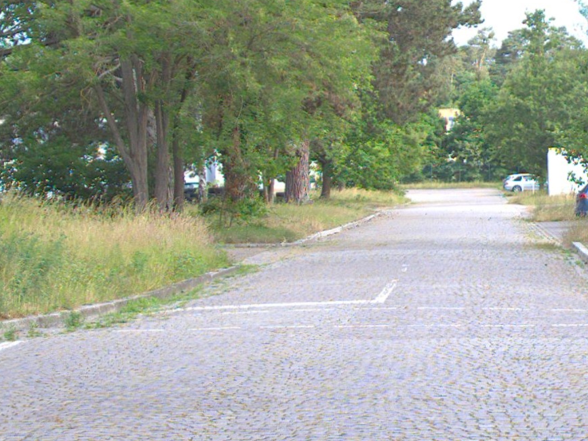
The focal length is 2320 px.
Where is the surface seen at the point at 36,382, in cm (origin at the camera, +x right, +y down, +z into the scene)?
(-181, 113, 1642)

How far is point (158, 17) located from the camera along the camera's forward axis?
172 feet

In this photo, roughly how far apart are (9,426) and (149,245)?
59.9 feet

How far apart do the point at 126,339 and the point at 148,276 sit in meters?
8.05

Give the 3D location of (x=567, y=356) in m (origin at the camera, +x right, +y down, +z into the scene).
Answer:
(2.11, 1.04, 17.86)

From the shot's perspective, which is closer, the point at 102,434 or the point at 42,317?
the point at 102,434

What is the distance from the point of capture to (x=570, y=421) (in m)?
13.2

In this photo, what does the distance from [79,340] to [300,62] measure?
95.0 feet

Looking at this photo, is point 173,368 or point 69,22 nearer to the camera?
point 173,368

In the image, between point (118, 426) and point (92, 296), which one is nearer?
point (118, 426)

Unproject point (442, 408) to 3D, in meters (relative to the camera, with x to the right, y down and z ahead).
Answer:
(0.90, 1.13, 14.03)

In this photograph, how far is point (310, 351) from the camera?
18666mm

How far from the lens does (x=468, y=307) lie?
24803mm

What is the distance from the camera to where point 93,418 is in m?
13.9

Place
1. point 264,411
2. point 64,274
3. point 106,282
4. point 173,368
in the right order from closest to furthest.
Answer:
point 264,411 → point 173,368 → point 64,274 → point 106,282

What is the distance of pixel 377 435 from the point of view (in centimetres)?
1274

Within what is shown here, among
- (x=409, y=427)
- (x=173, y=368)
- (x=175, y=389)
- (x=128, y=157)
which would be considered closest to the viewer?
(x=409, y=427)

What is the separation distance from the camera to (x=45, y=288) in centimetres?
2370

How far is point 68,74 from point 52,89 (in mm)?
513

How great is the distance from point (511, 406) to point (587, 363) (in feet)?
11.0

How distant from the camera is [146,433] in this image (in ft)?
42.8

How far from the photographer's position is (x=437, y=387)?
1544cm

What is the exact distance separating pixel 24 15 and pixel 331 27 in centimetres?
766
